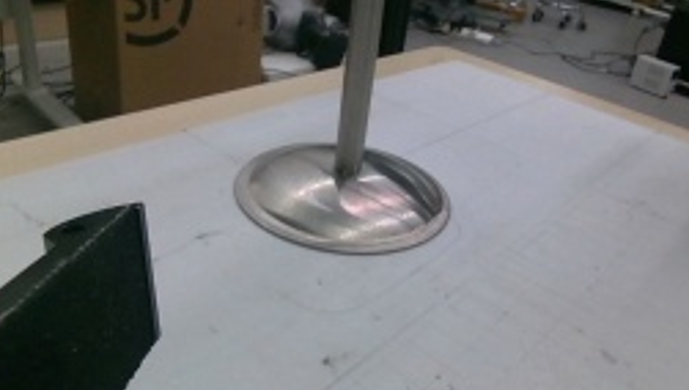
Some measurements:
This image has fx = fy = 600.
Query: quick check: the surface at (443, 201) or the surface at (657, 6) closer to cam?
Result: surface at (443, 201)
Query: quick check: the surface at (325, 17) or the surface at (245, 273) closer to cam?
Result: surface at (245, 273)
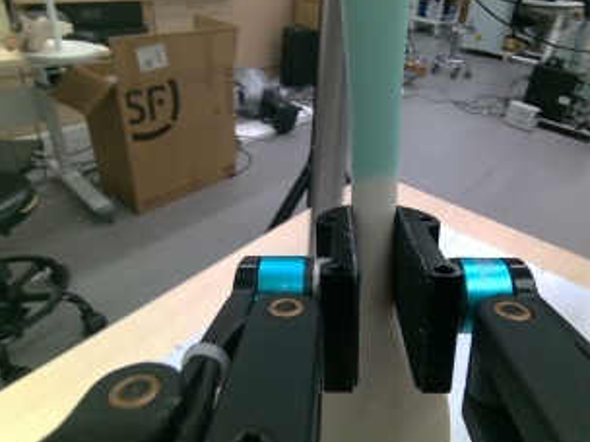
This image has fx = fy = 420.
Query: quick check: the surface at (129, 212) or the surface at (270, 88) closer to cam?
Result: surface at (129, 212)
Query: quick check: the surface at (352, 262) or the surface at (200, 258) closer to cam?
Result: surface at (352, 262)
